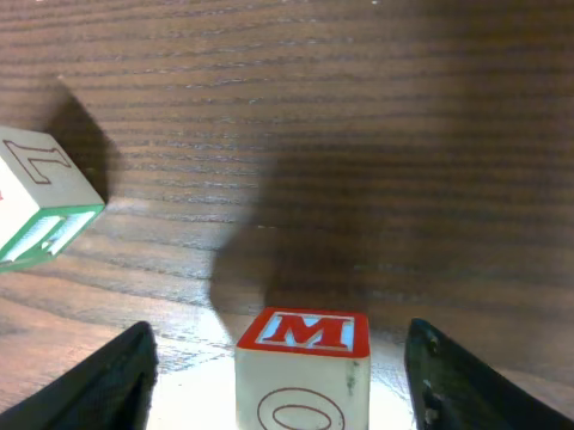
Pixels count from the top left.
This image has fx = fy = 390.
To touch the block at (7, 201), the robot must shift its gripper 68 millimetres to the left, 33 millimetres up and 18 millimetres forward.
